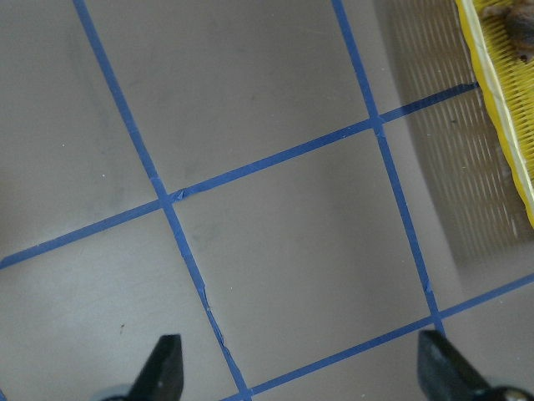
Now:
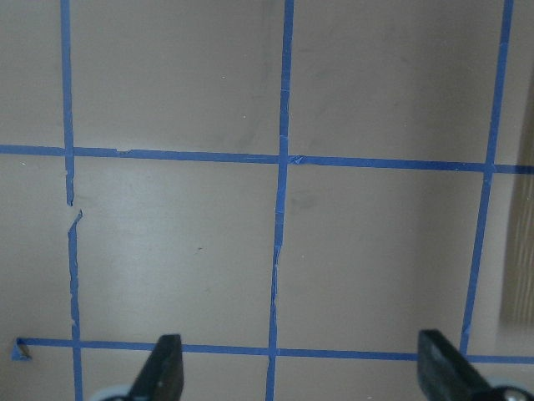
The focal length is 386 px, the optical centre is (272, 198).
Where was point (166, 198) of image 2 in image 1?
[63, 291]
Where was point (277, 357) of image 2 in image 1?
[253, 398]
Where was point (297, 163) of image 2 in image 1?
[180, 198]
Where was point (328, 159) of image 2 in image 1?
[210, 181]
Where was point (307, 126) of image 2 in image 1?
[173, 157]
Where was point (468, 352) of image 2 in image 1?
[440, 309]
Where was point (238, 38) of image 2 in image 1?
[59, 100]
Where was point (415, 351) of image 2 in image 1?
[386, 330]
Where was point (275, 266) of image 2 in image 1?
[208, 309]
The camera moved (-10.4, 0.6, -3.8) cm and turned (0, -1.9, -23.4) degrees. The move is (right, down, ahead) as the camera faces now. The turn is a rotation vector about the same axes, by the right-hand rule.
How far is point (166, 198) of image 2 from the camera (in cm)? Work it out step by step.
Same point in image 1: (63, 291)
Lens distortion: small
With the camera's turn undone = (63, 291) rotated by (0, 1.9, 23.4) degrees = (60, 203)
Parallax in x = 60 - 166 = -106 px
Pixels from centre = 60 - 272 = -212 px
Depth = (focal length * move right - pixels from centre * move ahead) / parallax = (386 * (-10.4) - (-212) * (-3.8)) / (-106) = (-4014.4 - 805.6) / (-106) = -4820 / (-106) = 45.5 cm
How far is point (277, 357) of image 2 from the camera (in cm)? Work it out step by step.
Same point in image 1: (253, 398)
Lens distortion: small
With the camera's turn undone = (253, 398) rotated by (0, 1.9, 23.4) degrees = (188, 376)
Parallax in x = 188 - 277 = -89 px
Pixels from centre = 188 - 272 = -84 px
Depth = (focal length * move right - pixels from centre * move ahead) / parallax = (386 * (-10.4) - (-84) * (-3.8)) / (-89) = (-4014.4 - 319.2) / (-89) = -4333.6 / (-89) = 48.7 cm
